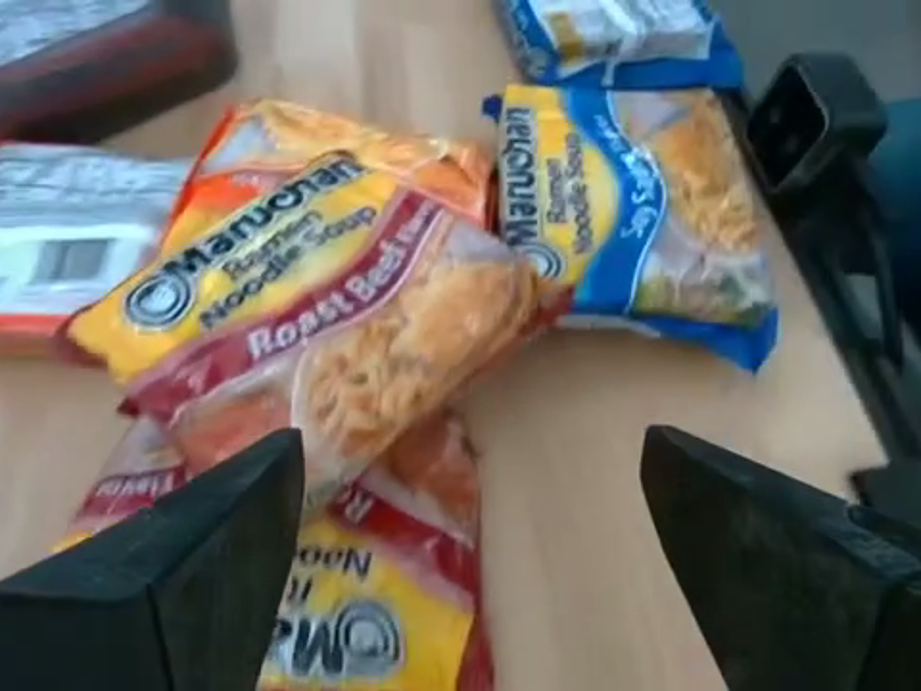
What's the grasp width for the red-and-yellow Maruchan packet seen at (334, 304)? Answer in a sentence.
The width of the red-and-yellow Maruchan packet seen at (334, 304) is 0.112 m.
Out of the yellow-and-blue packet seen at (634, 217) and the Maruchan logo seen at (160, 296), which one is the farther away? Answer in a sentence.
Out of the yellow-and-blue packet seen at (634, 217) and the Maruchan logo seen at (160, 296), the one further from the camera is the yellow-and-blue packet.
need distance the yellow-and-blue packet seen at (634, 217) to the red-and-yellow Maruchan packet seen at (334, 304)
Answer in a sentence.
Between the yellow-and-blue packet seen at (634, 217) and the red-and-yellow Maruchan packet seen at (334, 304), the distance is 0.132 m.
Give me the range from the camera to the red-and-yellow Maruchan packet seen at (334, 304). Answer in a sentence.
From the viewpoint of this photo, the red-and-yellow Maruchan packet seen at (334, 304) is 0.185 m away.
